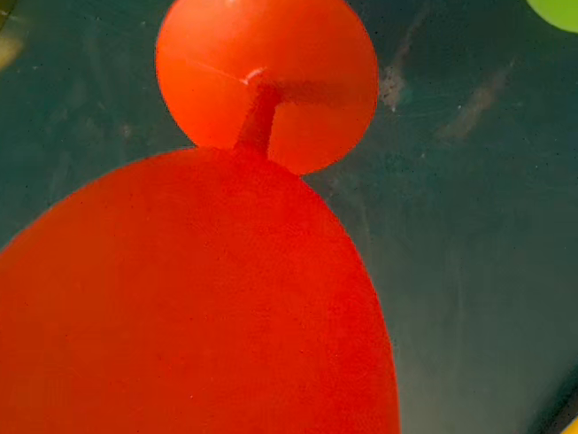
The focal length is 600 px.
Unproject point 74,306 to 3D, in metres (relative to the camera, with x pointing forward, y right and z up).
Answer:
(0.079, -0.025, -0.010)

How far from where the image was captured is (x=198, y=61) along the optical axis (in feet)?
0.58

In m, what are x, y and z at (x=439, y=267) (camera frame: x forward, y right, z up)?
(0.304, 0.080, -0.024)

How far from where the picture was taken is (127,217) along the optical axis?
0.303 ft

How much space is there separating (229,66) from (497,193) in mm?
178

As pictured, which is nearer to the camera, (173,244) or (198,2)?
(173,244)

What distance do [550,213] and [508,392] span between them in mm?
91

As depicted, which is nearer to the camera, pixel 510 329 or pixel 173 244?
pixel 173 244

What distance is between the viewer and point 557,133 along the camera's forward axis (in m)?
0.29

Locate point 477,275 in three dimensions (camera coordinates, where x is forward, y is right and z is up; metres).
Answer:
(0.301, 0.100, -0.028)

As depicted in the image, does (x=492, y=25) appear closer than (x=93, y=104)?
Yes

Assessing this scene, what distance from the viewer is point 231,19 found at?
16.7cm

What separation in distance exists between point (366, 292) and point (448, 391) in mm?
229

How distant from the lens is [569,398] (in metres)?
0.29

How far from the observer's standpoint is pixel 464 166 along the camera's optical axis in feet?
0.98

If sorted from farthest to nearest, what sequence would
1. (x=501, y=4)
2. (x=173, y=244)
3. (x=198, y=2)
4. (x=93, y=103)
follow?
(x=93, y=103)
(x=501, y=4)
(x=198, y=2)
(x=173, y=244)

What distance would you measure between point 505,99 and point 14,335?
271 mm

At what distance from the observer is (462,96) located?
29.8 cm

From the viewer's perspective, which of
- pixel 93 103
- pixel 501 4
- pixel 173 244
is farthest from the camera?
pixel 93 103

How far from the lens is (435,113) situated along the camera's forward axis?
11.81 inches

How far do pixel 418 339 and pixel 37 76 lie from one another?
23.0 centimetres

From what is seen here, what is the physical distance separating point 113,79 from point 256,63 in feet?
0.55

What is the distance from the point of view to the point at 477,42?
295mm
